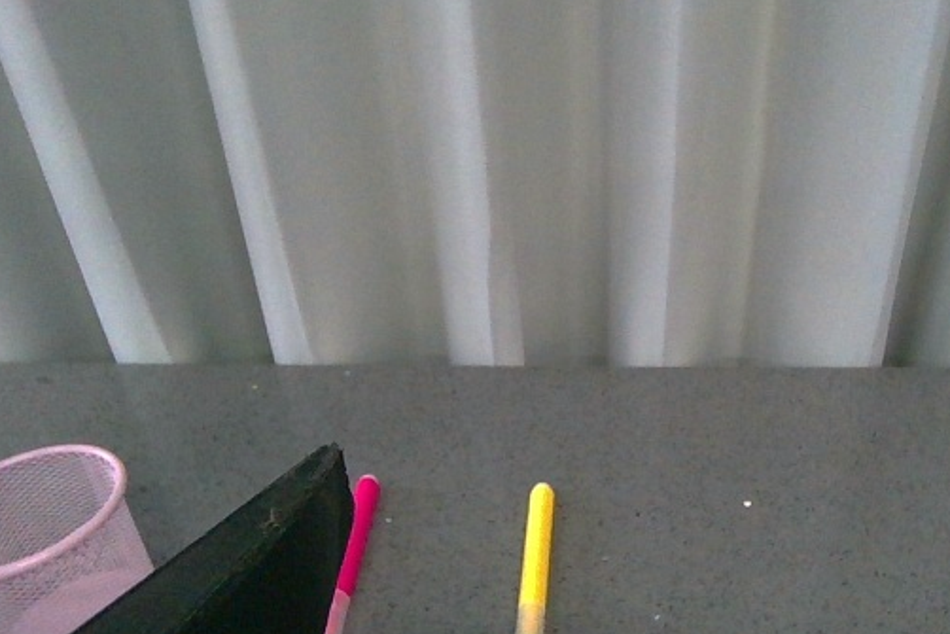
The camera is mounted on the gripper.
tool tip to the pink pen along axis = 29.6 centimeters
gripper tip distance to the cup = 35.0 centimeters
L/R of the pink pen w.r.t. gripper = left
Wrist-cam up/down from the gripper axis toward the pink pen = down
